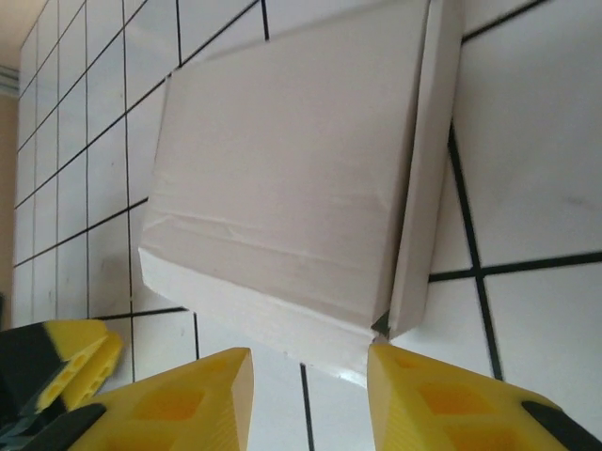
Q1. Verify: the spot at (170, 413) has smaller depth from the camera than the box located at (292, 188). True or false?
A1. true

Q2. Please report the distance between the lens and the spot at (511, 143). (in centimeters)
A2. Its depth is about 14.6 centimeters.

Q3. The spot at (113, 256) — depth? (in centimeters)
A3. 36.9 centimeters, roughly.

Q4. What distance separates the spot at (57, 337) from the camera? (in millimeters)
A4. Roughly 261 millimeters.

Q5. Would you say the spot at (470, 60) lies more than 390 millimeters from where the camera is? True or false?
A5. false

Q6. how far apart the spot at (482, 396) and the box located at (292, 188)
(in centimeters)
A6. Around 12.6 centimeters.

